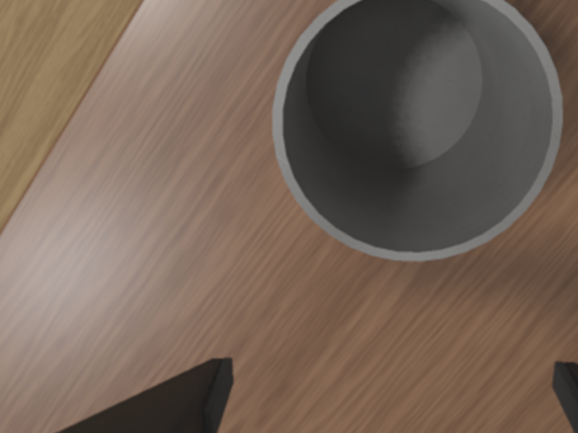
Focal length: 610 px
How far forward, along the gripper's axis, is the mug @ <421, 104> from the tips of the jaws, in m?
Looks like 0.139m.

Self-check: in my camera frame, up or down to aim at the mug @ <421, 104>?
I'd say up.

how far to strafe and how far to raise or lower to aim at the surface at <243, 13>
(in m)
Adjust 0.062m left and 0.089m up.

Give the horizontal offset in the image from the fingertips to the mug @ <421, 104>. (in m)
Roughly 0.020m right.

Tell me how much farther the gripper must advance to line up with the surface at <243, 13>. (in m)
Approximately 0.143m.

